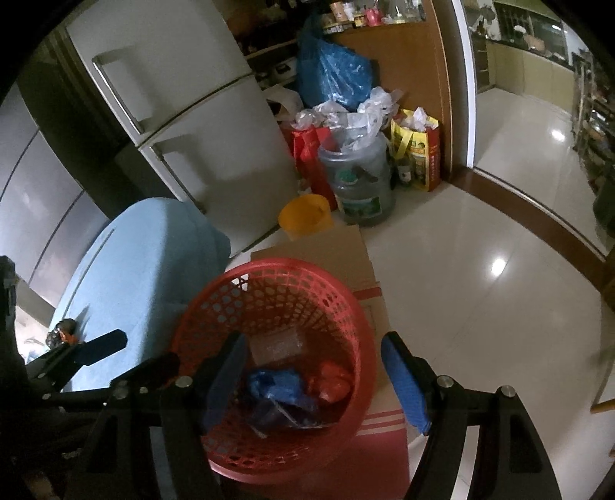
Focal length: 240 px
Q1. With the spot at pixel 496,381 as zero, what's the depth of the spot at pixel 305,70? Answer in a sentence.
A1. Relative to the camera, the spot at pixel 305,70 is deeper than the spot at pixel 496,381 by 370 millimeters.

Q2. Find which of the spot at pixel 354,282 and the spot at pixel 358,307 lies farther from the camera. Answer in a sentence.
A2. Between the spot at pixel 354,282 and the spot at pixel 358,307, the more distant from the lens is the spot at pixel 354,282.

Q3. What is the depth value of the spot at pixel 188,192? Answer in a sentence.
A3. The z-distance from the camera to the spot at pixel 188,192 is 790 millimeters.

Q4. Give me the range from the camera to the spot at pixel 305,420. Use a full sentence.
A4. The distance between the camera and the spot at pixel 305,420 comes out to 224 millimeters.

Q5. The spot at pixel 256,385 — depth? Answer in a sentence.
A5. Along the camera's viewing axis, the spot at pixel 256,385 is 264 millimeters out.

